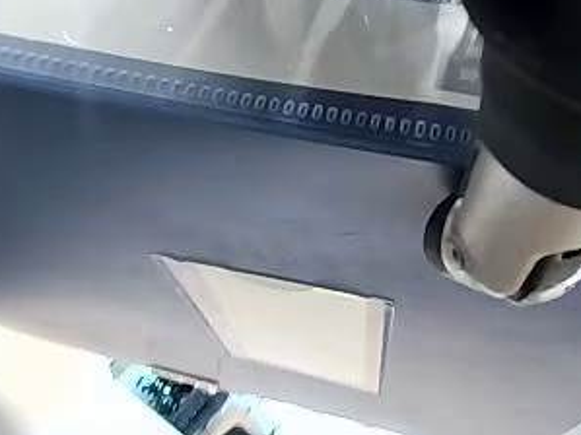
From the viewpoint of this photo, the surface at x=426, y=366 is 8 inches away.
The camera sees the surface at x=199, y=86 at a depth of 5 inches.
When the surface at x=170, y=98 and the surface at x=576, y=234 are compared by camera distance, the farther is the surface at x=170, y=98.
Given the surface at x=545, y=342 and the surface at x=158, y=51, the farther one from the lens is the surface at x=545, y=342.
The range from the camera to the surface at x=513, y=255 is 4 inches.
